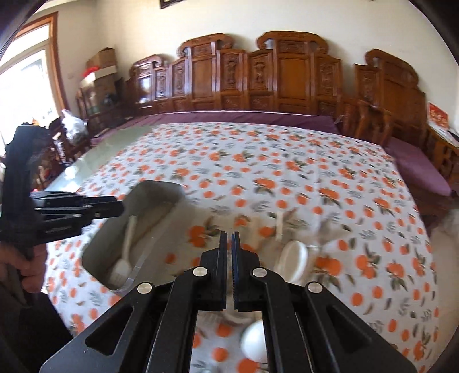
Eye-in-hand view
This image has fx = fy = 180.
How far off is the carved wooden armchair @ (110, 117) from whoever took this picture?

1469 millimetres.

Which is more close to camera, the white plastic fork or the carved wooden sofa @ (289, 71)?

The white plastic fork.

